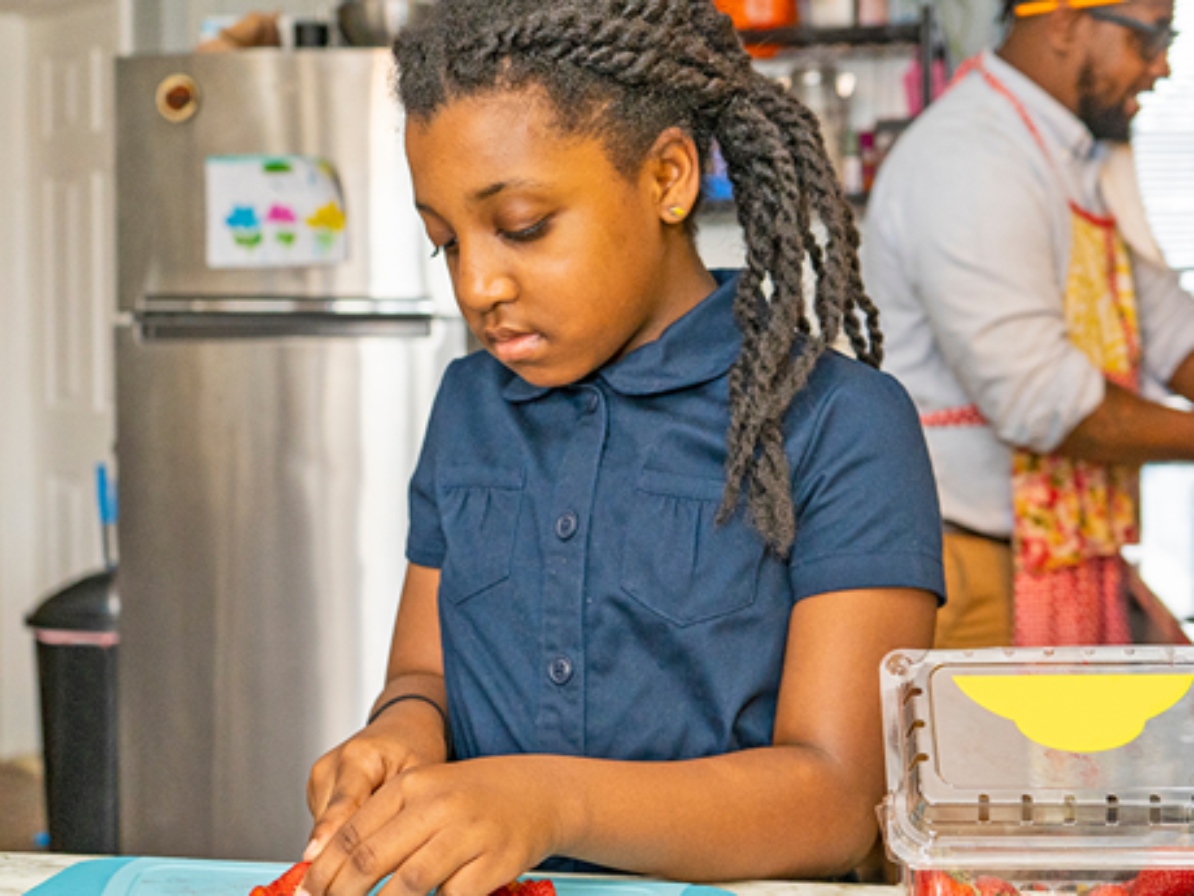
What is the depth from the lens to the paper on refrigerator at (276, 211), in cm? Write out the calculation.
Edges: (205, 211), (346, 211)
True span across the view ~ 22.7 cm
Span in the image = 346 - 205 = 141 px
Focal length ~ 1480 px
Depth = focal length * true span / span in the image = 1480 * 22.7 / 141 = 238.3 cm
